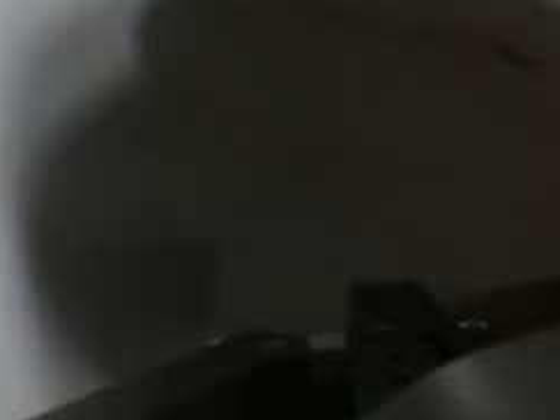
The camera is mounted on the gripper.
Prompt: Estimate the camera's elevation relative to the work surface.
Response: roughly 25.1cm

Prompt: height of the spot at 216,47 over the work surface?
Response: roughly 0.0cm

